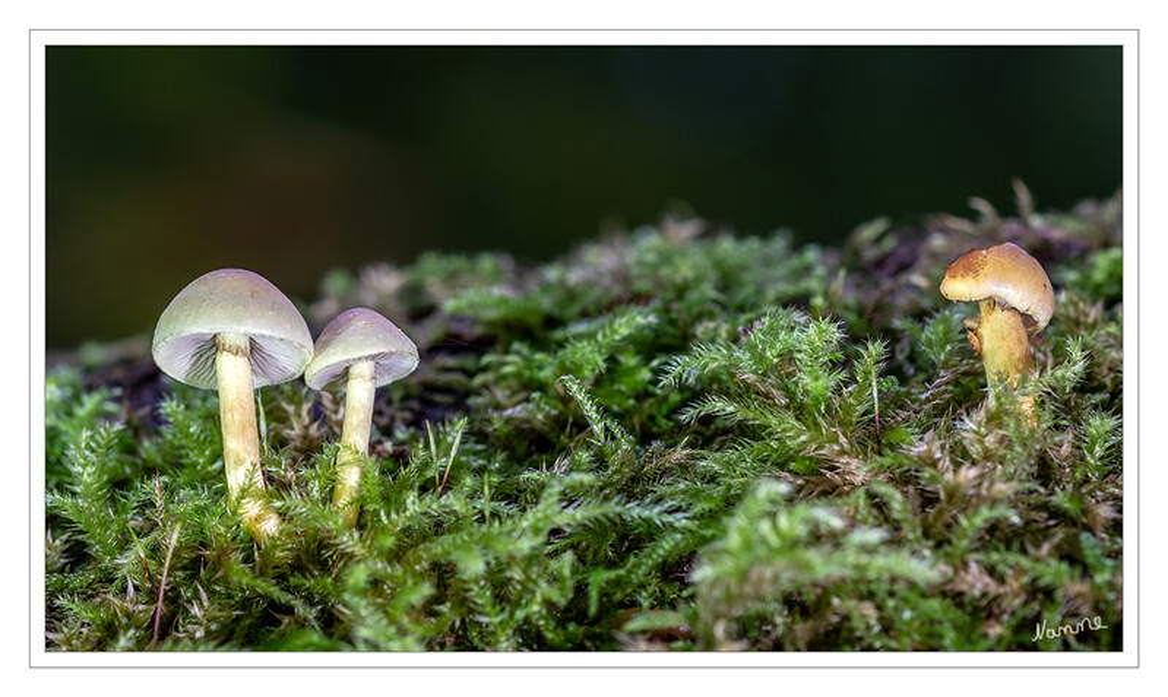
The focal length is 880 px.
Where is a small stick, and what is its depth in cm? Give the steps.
Pixel: (164, 585)
Edge pixels: (151, 646), (176, 525)
Size in pixels = √((176 - 151)² + (646 - 525)²) = 124 px
Actual size ≈ 1.8 cm
Depth = focal length × actual size / size in pixels = 880 × 1.8 / 124 = 12.8 cm
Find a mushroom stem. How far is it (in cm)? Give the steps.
Pixel: (241, 436)
Edge pixels: (227, 333), (258, 541)
Size in pixels = √((258 - 227)² + (541 - 333)²) = 210 px
Actual size ≈ 3.4 cm
Depth = focal length × actual size / size in pixels = 880 × 3.4 / 210 = 14.2 cm
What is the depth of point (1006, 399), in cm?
13.2
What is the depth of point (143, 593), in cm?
13.5
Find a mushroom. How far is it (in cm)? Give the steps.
Pixel: (234, 363)
Edge pixels: (222, 269), (258, 541)
Size in pixels = √((258 - 222)² + (541 - 269)²) = 274 px
Actual size ≈ 4.4 cm
Depth = focal length × actual size / size in pixels = 880 × 4.4 / 274 = 14.1 cm
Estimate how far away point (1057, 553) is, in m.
0.12
